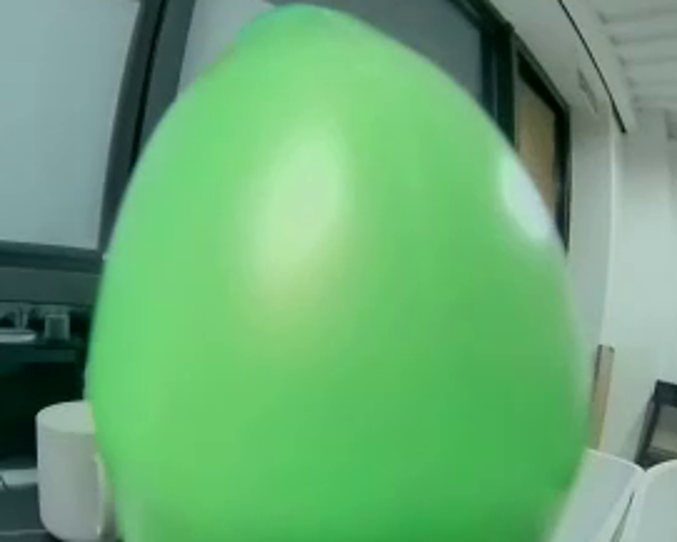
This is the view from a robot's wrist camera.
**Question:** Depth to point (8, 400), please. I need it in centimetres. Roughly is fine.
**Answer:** 56 centimetres

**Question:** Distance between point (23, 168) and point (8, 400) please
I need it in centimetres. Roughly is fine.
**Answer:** 48 centimetres

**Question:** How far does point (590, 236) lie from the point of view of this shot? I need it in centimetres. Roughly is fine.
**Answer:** 238 centimetres

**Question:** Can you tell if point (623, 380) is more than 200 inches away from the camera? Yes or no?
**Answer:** No

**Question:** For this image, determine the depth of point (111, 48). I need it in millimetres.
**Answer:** 744 millimetres

